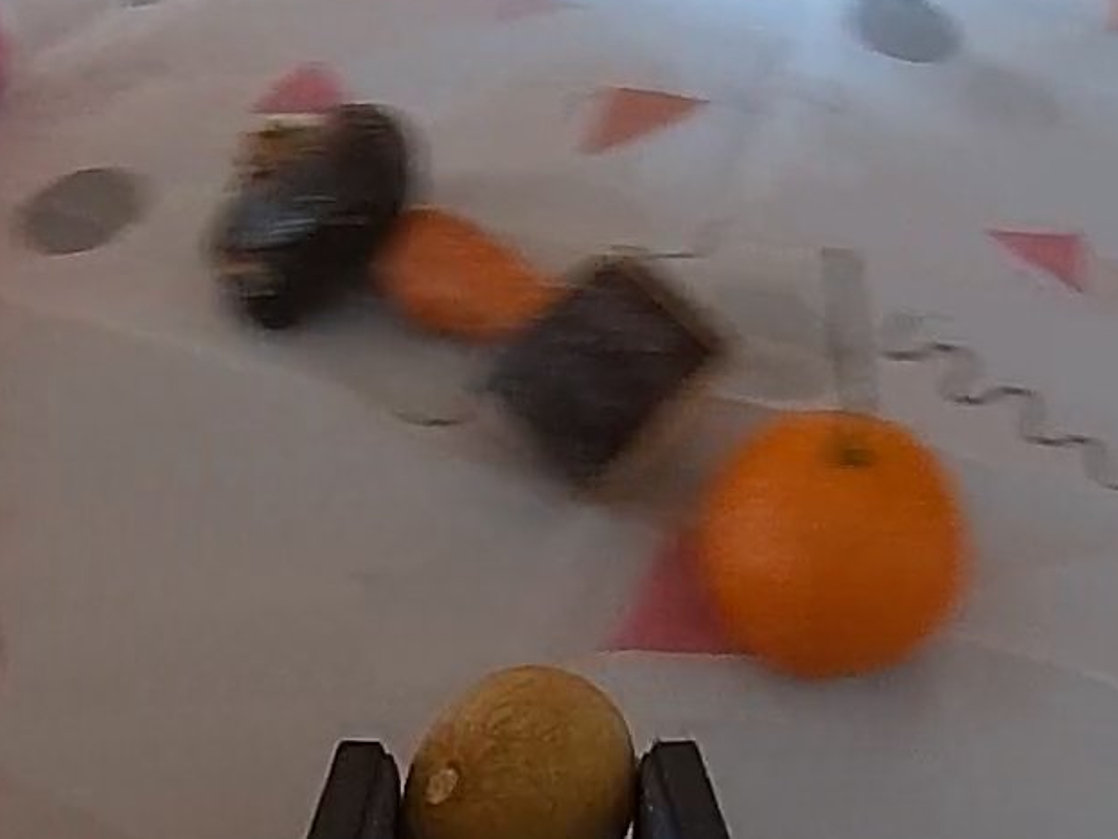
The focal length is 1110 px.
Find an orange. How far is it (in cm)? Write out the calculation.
Location: (831, 534)
Opposite edges: (697, 564), (961, 520)
Span in the image = sqrt((961 - 697)^2 + (564 - 520)^2) = 268 px
Real span ≈ 3.9 cm
Depth = focal length * real span / span in the image = 1110 * 3.9 / 268 = 16.2 cm
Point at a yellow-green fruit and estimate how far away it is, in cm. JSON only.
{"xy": [522, 778], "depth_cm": 11.1}
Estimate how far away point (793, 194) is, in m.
0.234
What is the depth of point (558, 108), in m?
0.257
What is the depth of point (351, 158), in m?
0.194
